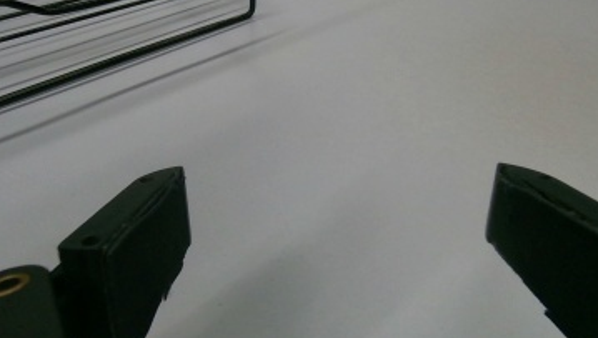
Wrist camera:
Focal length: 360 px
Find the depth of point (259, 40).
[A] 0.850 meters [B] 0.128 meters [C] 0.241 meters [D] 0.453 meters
C
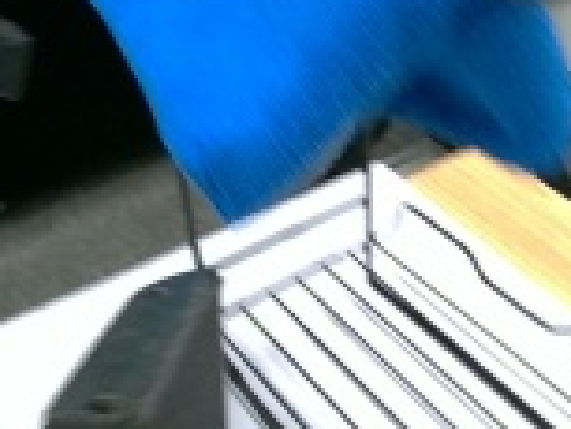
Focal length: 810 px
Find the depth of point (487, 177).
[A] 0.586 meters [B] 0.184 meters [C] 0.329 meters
A
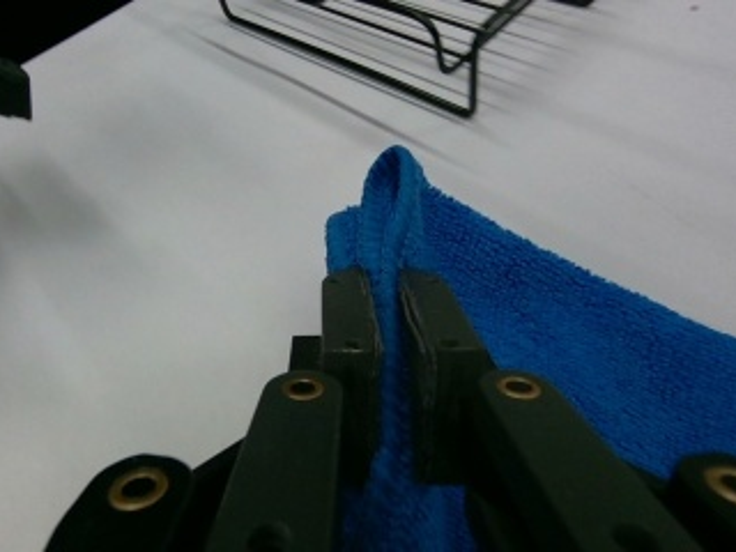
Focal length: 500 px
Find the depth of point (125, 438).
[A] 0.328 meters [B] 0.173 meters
B
